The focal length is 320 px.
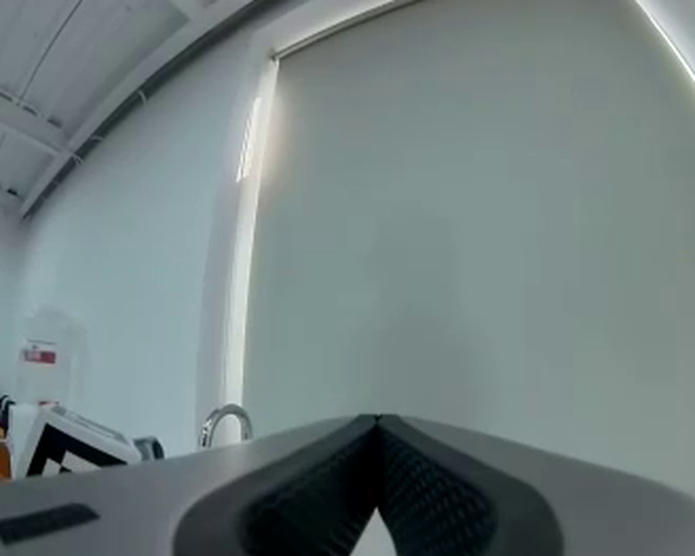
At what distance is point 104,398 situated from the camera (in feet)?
4.144

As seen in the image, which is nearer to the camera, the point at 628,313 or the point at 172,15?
the point at 628,313

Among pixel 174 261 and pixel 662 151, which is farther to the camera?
pixel 174 261

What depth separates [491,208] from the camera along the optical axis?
774mm

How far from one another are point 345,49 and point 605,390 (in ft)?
4.904

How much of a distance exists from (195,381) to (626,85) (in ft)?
5.240

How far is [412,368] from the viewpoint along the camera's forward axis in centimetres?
78.9

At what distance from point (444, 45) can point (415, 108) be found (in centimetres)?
30.7

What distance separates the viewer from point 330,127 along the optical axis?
109.6 centimetres

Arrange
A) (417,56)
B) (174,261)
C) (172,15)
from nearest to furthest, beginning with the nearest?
(417,56), (174,261), (172,15)

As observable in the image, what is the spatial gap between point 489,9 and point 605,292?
1.092 m

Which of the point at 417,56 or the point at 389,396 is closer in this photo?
the point at 389,396

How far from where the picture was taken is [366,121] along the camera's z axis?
102.5 centimetres

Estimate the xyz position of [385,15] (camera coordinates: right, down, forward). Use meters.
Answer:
(0.146, -1.132, 1.113)

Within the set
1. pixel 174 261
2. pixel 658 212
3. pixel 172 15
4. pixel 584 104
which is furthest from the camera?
pixel 172 15

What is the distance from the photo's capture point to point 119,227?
1476 mm

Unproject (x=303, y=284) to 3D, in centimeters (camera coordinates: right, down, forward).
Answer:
(-14.0, 2.1, 100.2)

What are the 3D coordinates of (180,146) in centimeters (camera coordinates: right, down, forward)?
(-78.0, -58.8, 132.0)

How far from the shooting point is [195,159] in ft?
4.013

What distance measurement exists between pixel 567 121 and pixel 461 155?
32.4 cm

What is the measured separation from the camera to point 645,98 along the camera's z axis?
1.964 ft

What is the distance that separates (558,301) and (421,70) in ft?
2.901

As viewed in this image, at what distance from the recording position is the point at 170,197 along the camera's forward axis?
1258 mm
